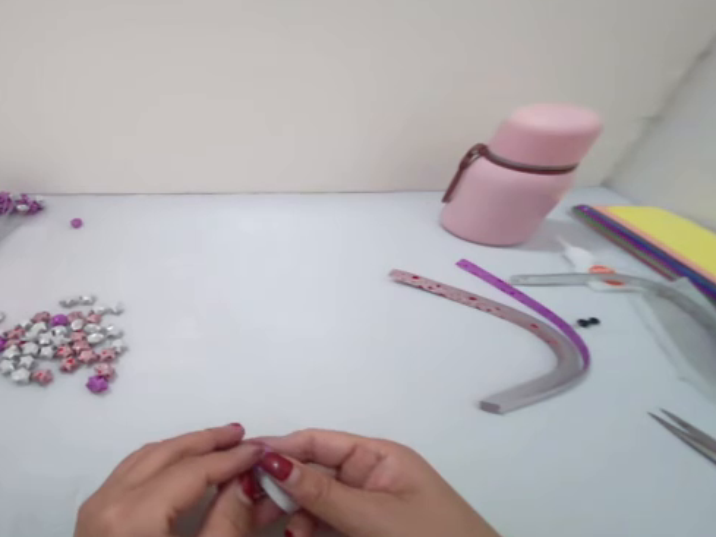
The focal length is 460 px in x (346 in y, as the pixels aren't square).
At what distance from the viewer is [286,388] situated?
33.5 centimetres

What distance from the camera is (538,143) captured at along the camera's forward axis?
0.46 metres

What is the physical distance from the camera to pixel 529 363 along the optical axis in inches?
16.28

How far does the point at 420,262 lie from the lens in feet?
1.60

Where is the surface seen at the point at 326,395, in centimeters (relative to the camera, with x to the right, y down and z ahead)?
(-2.4, 11.2, 34.2)

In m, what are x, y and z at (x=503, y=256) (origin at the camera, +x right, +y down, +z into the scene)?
(0.121, -0.019, 0.525)

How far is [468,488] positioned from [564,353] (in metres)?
0.15

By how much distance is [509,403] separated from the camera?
0.38 metres

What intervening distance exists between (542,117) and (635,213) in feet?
1.60

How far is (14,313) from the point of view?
30.4 centimetres

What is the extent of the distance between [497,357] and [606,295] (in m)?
0.15

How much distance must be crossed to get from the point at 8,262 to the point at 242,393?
25.5cm

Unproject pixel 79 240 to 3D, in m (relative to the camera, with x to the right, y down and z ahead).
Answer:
(-0.262, -0.031, 0.395)

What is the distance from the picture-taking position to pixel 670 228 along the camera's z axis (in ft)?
2.79

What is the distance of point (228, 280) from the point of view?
0.40 meters

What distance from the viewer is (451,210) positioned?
1.748ft
